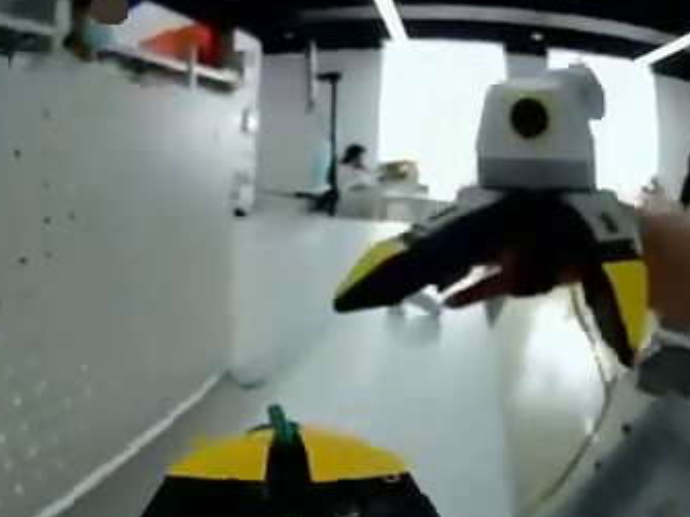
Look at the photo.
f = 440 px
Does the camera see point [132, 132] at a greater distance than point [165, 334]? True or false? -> false
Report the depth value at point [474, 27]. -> 468.8 cm
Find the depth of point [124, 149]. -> 33.7 cm
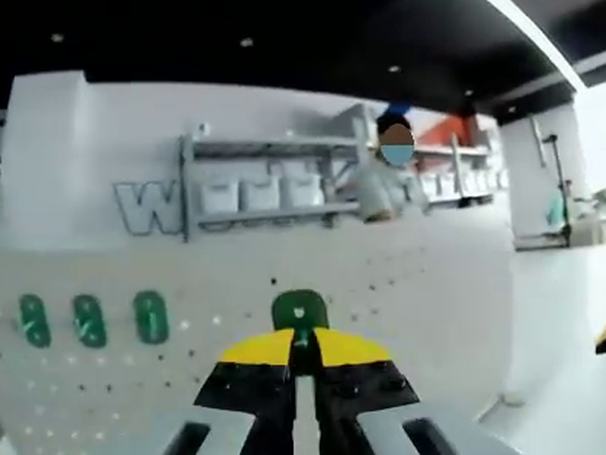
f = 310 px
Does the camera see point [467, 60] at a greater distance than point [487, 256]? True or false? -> true
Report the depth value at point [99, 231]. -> 217.6 cm
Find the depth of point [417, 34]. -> 231.8 cm
